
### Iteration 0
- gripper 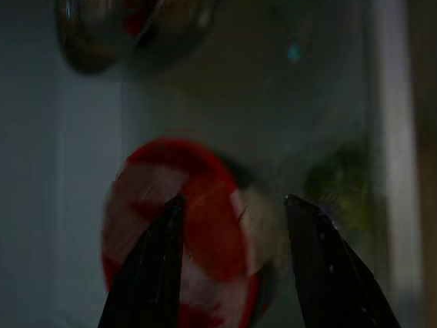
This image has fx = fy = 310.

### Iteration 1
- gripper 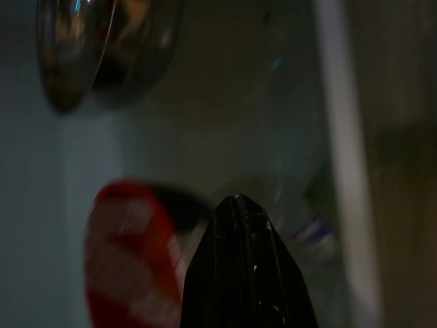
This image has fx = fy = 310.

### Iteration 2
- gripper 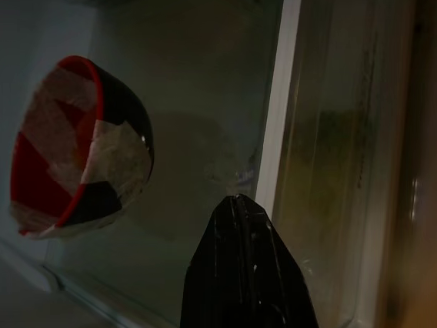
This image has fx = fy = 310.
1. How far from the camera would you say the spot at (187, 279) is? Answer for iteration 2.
0.078 m.
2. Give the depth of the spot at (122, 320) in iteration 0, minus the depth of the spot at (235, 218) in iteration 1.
-0.026 m.
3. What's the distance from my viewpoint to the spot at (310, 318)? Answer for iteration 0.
0.082 m.
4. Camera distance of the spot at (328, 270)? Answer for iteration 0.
0.075 m.
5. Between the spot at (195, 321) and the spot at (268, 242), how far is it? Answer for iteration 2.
0.026 m.
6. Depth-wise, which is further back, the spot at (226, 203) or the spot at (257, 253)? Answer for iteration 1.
The spot at (226, 203).
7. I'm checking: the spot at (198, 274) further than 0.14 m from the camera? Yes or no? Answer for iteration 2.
No.
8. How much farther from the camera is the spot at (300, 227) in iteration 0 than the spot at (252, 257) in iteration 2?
0.021 m.
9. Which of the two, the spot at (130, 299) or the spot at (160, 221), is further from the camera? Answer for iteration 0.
The spot at (160, 221).
